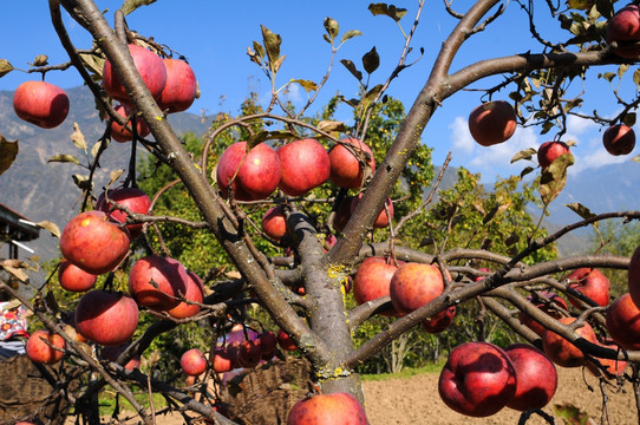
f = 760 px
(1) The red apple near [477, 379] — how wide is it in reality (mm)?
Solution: 89 mm.
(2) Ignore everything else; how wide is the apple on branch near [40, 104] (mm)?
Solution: 74 mm.
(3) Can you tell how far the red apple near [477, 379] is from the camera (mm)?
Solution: 883 mm.
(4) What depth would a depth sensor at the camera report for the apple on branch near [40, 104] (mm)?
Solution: 989 mm.
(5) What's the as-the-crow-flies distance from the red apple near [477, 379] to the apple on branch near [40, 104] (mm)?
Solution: 649 mm.
